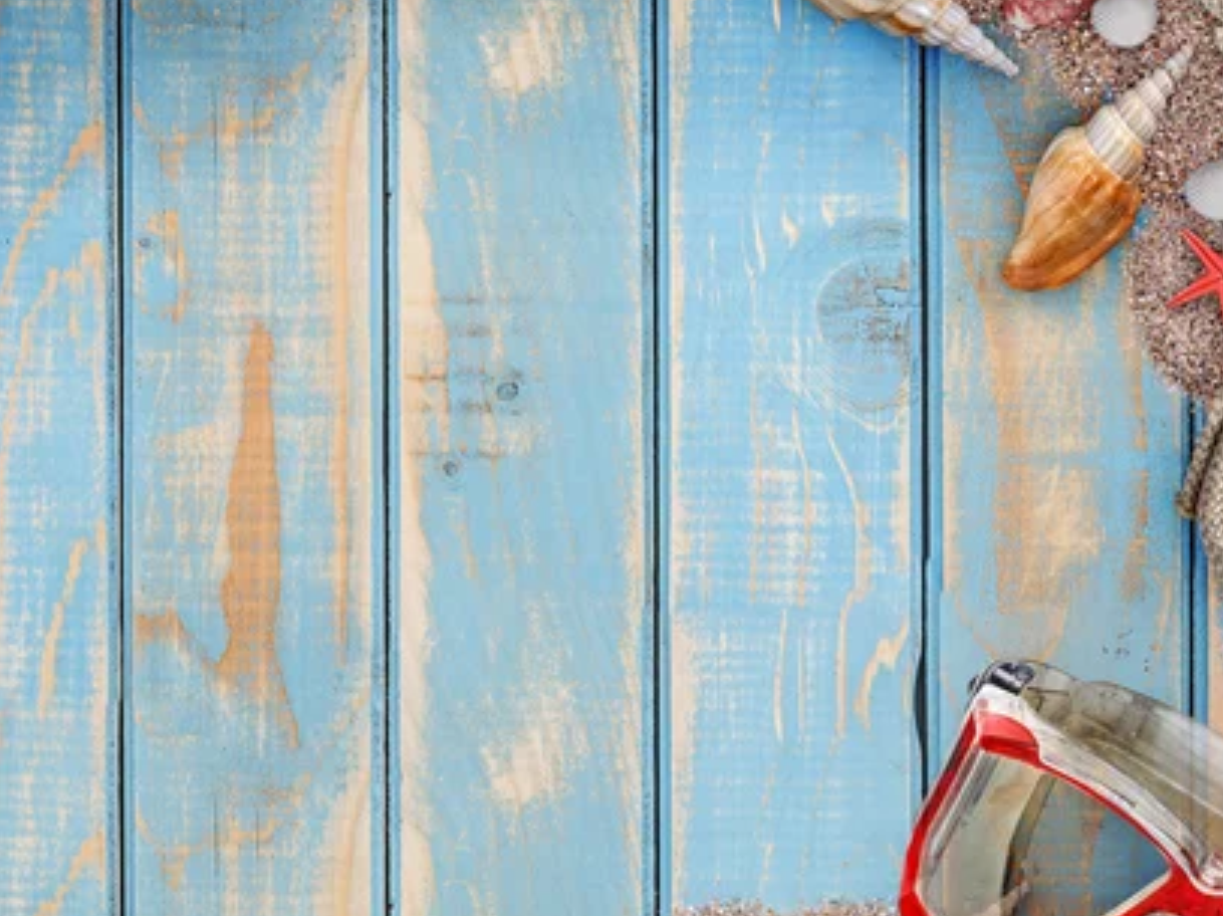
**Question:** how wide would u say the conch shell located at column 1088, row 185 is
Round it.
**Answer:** 3 cm.

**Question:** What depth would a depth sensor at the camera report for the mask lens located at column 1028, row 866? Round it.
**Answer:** 71 cm.

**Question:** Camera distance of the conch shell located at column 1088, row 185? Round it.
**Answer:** 69 cm.

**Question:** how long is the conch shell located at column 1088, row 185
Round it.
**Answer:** 8 cm.

